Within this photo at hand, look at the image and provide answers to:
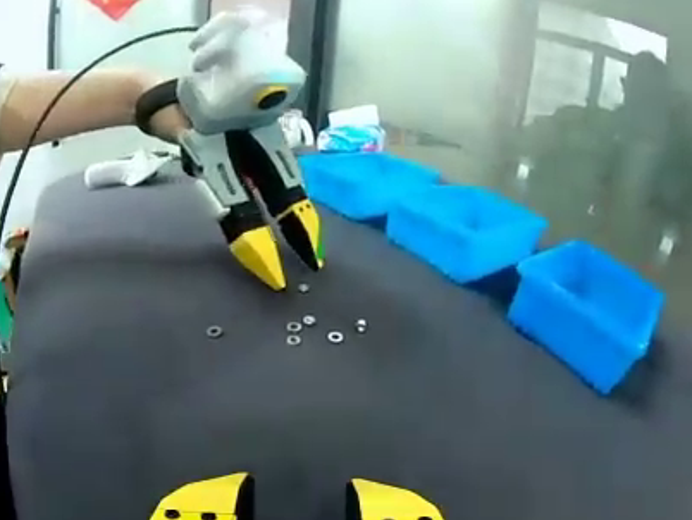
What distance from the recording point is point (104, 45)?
1.18 metres

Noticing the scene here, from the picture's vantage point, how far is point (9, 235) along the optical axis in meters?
1.22

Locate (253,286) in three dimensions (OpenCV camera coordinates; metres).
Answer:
(-0.070, 0.020, 0.273)

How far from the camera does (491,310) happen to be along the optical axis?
28.9cm

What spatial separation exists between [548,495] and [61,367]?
28.9cm

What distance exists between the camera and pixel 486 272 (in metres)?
0.34

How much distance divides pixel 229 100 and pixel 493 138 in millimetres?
526

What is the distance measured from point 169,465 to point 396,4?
87.0 centimetres

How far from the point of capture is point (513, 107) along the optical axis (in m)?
0.55

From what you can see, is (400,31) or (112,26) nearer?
(400,31)

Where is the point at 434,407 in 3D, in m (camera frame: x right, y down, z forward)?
(0.052, 0.081, 0.188)

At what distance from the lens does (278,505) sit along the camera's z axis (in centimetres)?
12.5

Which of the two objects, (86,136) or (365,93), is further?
(86,136)

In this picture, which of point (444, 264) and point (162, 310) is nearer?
point (162, 310)

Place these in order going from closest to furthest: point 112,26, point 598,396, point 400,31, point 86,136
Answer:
point 598,396 < point 400,31 < point 112,26 < point 86,136

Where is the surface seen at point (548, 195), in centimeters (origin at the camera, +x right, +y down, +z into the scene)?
(34.2, -11.7, 54.2)

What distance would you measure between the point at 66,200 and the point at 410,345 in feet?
1.69

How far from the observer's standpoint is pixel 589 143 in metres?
0.46

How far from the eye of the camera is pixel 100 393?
0.16 m

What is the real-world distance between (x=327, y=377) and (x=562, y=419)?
0.15 m

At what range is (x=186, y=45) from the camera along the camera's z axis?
4.620 ft

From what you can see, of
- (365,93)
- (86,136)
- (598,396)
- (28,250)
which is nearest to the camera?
(598,396)

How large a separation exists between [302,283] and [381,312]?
0.07 m
